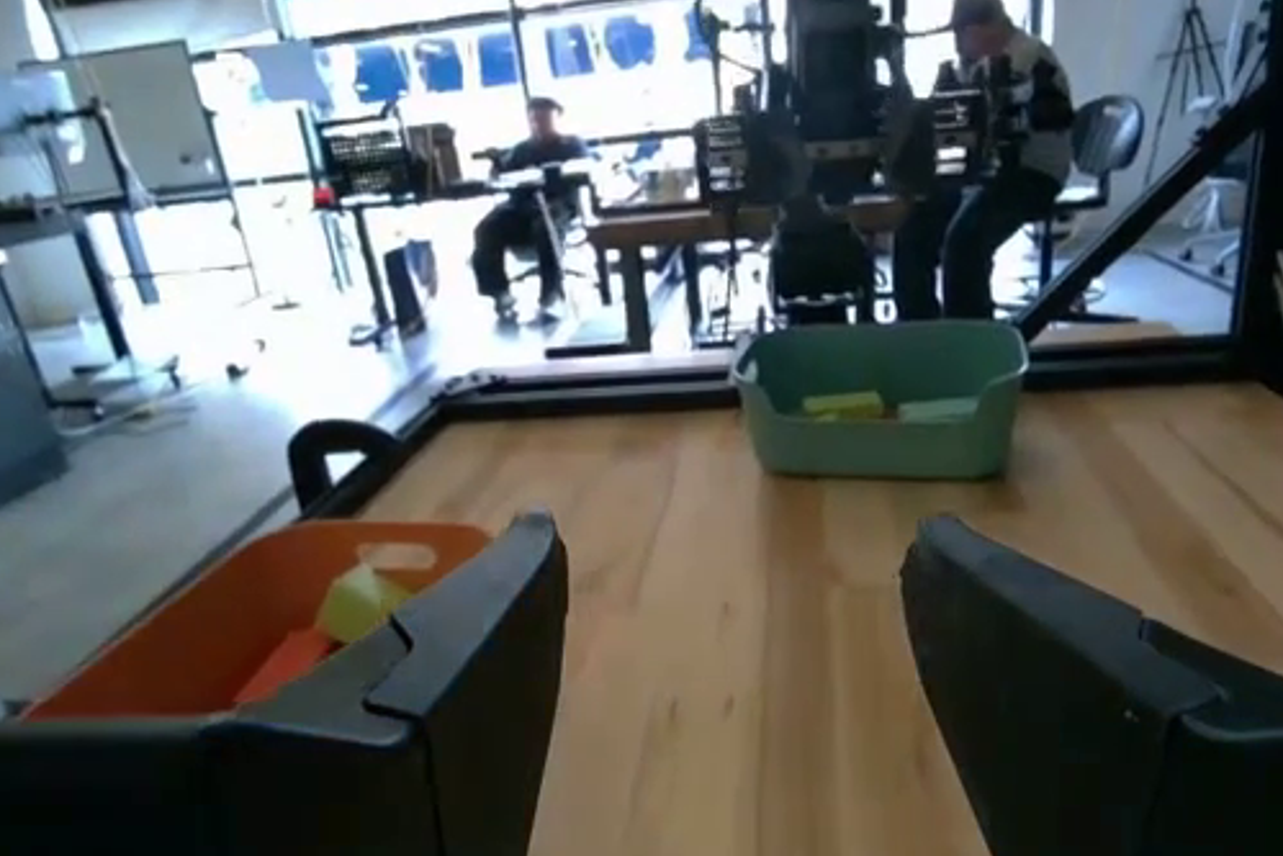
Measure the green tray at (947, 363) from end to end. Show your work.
Actual size ~ 18.7 cm
Edge pixels: (741, 401), (1016, 401)
Apparent size = 1016 - 741 = 275 px
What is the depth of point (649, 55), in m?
3.537
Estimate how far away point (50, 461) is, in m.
3.124
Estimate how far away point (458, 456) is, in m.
0.743
